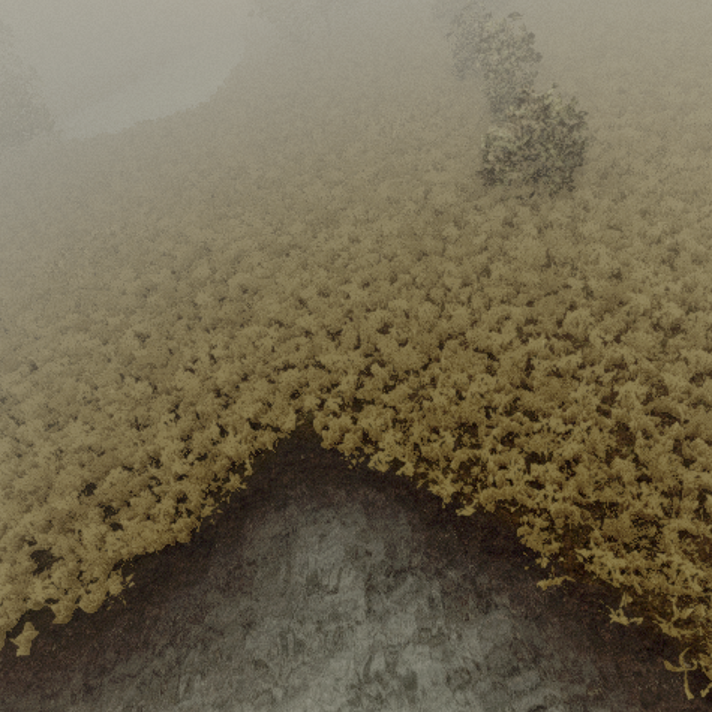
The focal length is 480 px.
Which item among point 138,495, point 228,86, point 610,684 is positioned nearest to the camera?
point 610,684

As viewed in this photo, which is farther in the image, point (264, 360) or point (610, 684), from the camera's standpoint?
point (264, 360)

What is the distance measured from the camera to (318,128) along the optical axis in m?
24.1

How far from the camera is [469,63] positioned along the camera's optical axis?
77.1ft

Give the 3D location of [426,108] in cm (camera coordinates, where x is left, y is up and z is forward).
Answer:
(-331, 1166, 2168)

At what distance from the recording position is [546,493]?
27.4 feet

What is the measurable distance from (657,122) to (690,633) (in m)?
15.5

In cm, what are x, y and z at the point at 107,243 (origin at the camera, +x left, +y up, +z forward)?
(1087, 498, 2060)

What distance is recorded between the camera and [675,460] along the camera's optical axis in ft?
27.8

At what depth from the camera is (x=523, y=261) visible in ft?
41.7

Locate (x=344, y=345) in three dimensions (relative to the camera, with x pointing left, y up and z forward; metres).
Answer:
(0.30, 0.31, 12.05)

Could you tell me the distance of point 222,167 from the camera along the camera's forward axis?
24.4m

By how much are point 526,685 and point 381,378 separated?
20.3 feet

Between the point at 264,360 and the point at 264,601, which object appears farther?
the point at 264,360

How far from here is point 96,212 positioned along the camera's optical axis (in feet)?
80.8

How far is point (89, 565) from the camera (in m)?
10.2

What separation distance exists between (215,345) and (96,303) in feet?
22.9

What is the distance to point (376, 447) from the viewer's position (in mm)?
10311

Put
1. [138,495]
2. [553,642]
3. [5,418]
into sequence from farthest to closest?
[5,418]
[138,495]
[553,642]

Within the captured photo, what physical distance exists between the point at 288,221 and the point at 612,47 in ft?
58.2

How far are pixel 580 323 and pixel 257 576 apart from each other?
8.47 m
